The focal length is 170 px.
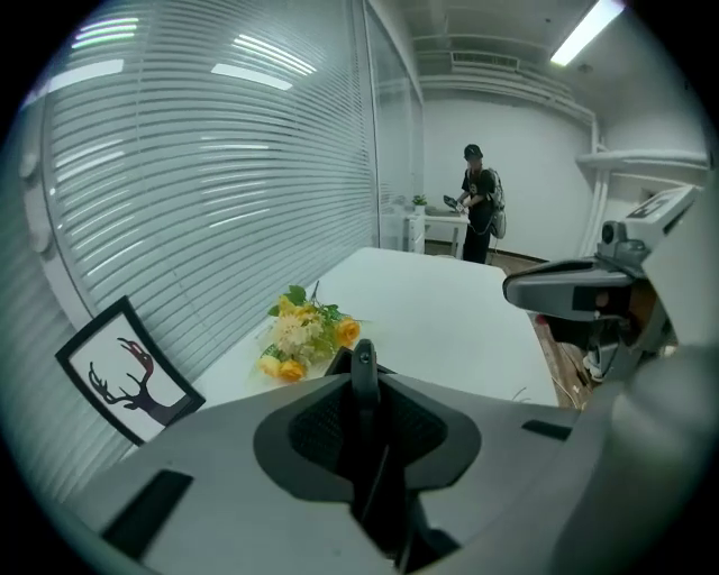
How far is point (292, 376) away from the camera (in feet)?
0.761

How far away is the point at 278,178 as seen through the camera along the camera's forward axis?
1.127 feet

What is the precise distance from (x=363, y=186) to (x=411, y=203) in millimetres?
1192

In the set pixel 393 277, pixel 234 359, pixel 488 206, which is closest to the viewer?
pixel 234 359

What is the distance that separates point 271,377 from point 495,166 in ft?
11.583

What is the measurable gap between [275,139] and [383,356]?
0.533 m

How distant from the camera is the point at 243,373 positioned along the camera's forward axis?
260mm

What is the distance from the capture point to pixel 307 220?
1.526ft

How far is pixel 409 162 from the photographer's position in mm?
1389

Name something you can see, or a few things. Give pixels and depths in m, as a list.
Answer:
- person (478, 202): 1.350 m

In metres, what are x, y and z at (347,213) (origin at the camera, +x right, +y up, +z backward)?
(-0.053, 0.303, -0.649)

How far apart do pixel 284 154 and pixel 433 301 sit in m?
0.529

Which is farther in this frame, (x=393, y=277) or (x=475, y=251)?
(x=475, y=251)

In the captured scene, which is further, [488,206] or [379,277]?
[488,206]

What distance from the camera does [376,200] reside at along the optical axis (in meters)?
0.858

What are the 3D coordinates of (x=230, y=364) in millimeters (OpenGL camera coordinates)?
(-259, -151, -274)

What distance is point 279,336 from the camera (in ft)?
0.824

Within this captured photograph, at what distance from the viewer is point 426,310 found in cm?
38.6
